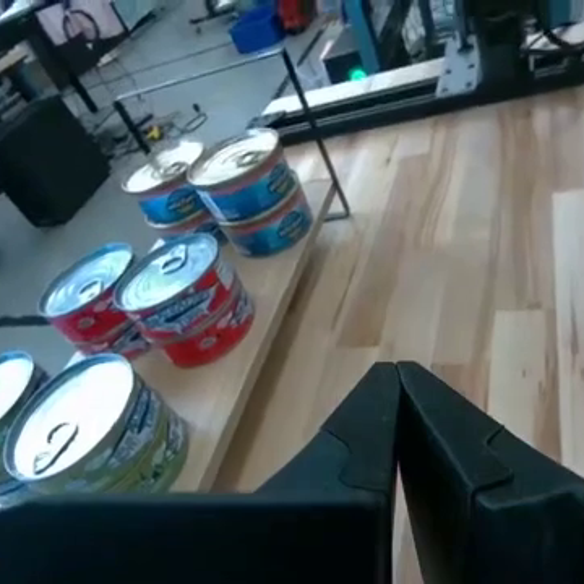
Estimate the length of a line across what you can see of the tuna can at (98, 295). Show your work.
Actual span ≈ 6.7 cm
Opposite edges: (60, 328), (127, 270)
Apparent span = √((127 − 60)² + (328 − 270)²) = 89 px
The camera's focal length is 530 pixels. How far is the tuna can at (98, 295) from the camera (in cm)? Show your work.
Depth = focal length × actual span / apparent span = 530 × 6.7 / 89 = 39.9 cm
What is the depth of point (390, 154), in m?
0.631
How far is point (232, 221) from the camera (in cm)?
44.9
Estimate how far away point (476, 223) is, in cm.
48.4
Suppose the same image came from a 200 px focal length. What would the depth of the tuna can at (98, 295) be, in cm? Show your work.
Depth = focal length × actual span / apparent span = 200 × 6.7 / 89 = 15.1 cm
